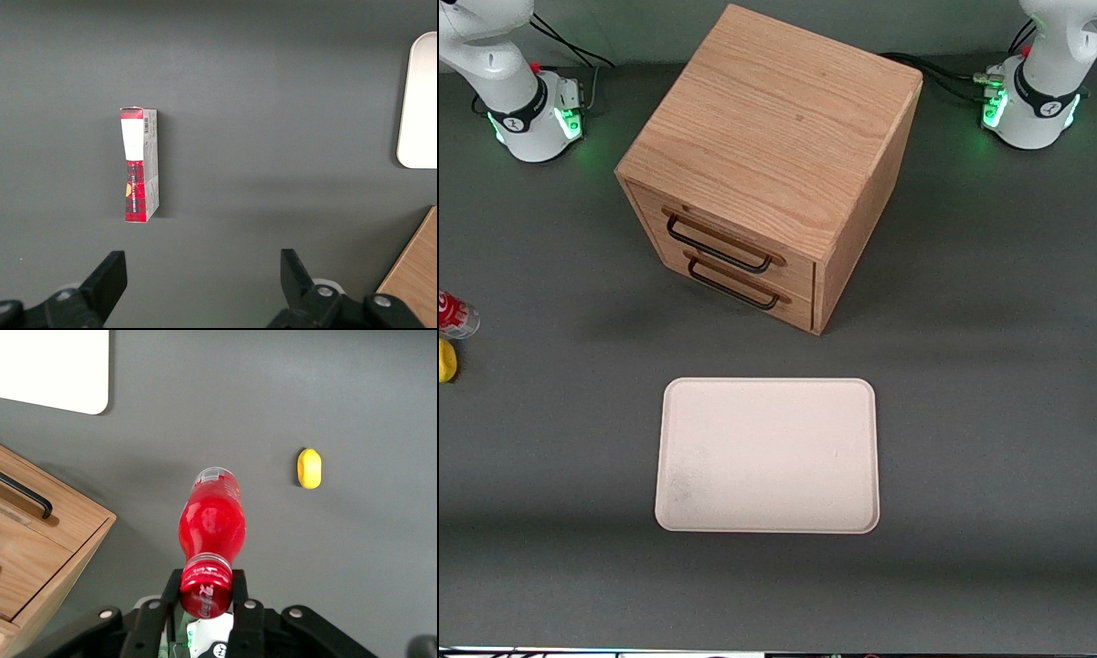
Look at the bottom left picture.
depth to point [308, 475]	21 inches.
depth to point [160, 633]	4 inches.
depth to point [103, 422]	21 inches.
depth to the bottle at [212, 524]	7 inches.
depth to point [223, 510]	7 inches.
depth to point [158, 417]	21 inches.
